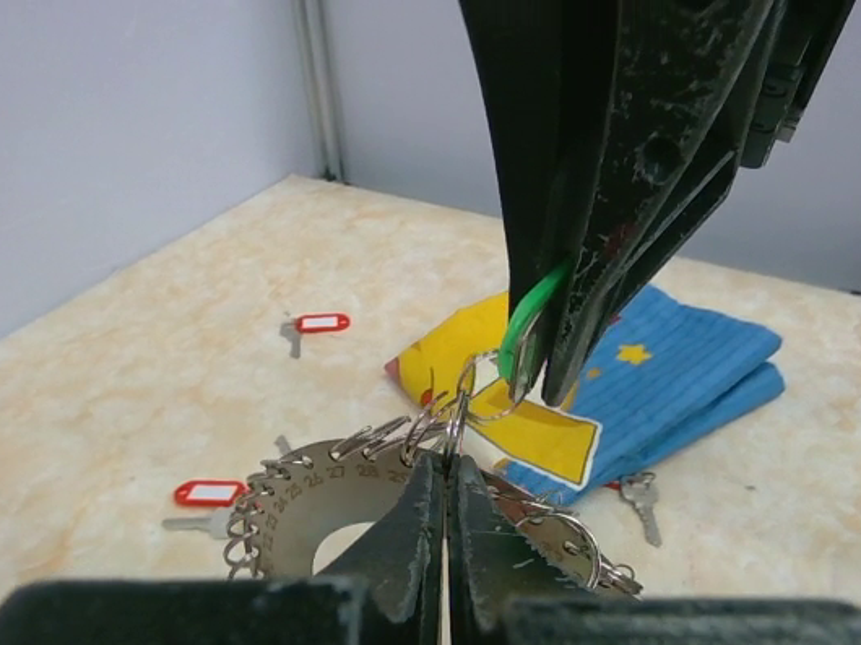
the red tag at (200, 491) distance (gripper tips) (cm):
32.0
